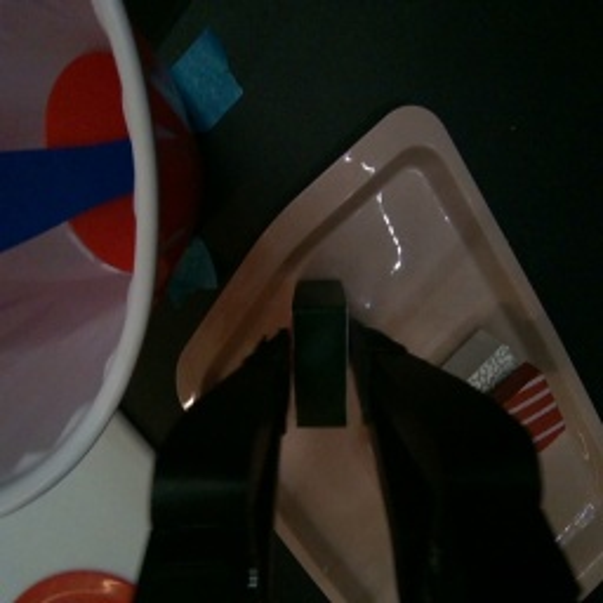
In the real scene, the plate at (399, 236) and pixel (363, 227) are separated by 0.016 m, point to point.
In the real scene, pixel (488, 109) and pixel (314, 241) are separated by 0.085 m, point to point.
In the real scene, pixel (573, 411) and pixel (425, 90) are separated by 0.137 m, point to point.
